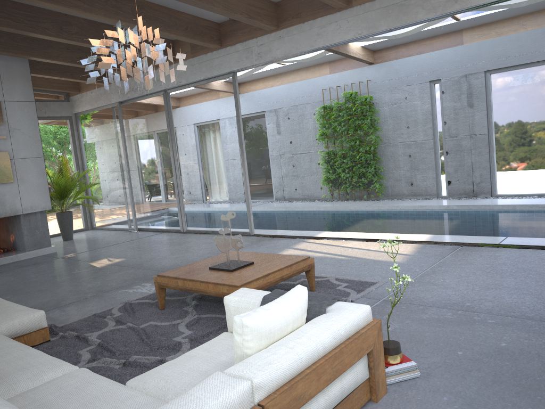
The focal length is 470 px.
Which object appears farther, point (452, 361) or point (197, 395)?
point (452, 361)

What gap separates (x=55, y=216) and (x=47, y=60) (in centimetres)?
405

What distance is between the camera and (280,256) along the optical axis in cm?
462

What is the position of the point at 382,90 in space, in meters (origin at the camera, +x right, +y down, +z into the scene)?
(2.46, -2.56, 10.57)

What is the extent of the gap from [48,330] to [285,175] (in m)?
9.23

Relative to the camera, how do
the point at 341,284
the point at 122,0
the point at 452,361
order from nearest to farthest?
the point at 452,361, the point at 341,284, the point at 122,0

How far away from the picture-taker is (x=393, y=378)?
2672 mm

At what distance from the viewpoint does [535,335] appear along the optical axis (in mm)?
3099

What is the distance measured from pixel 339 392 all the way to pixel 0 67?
804cm

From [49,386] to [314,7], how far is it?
5705 millimetres

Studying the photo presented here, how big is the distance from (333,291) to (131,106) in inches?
271

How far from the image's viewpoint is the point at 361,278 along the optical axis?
4776 millimetres

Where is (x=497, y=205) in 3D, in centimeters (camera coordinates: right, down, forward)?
(404, 1, 847)

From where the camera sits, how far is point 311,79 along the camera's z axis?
11700mm

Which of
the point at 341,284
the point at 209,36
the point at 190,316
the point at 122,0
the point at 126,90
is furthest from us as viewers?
the point at 209,36

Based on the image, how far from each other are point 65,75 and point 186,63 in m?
2.68

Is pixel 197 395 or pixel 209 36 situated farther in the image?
pixel 209 36

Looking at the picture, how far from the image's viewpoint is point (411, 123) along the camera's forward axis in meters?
10.3

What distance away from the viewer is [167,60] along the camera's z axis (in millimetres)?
8266

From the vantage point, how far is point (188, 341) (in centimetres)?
357

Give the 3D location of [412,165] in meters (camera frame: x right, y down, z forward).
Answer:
(3.09, -0.85, 10.39)

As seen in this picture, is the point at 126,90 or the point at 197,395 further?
the point at 126,90

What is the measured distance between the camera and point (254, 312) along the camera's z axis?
2.14 m
